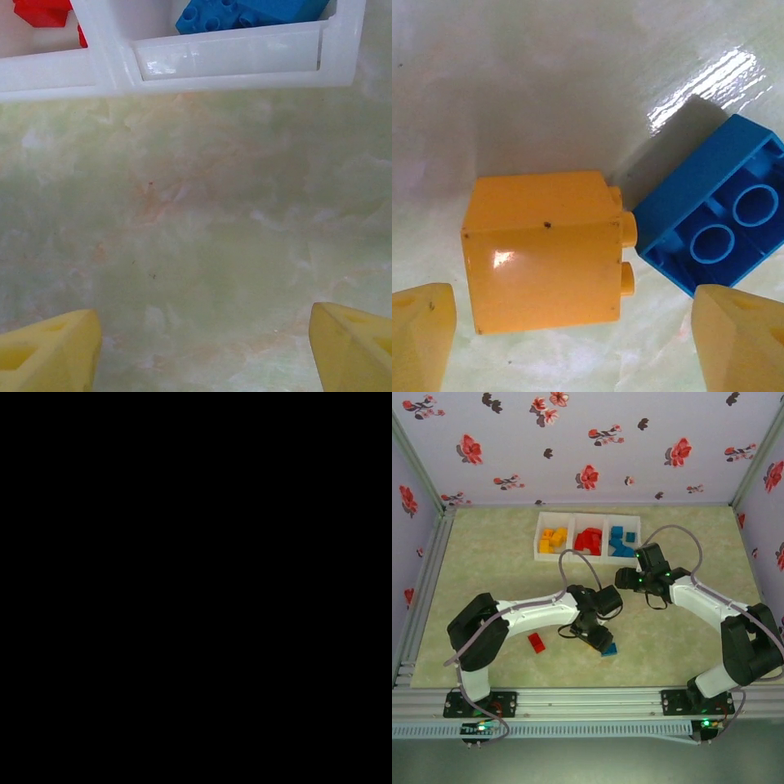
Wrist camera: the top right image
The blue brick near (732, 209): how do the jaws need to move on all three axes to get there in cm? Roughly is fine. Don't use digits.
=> Four centimetres right / one centimetre up / two centimetres forward
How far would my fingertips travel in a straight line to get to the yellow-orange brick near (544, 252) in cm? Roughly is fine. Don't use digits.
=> One centimetre
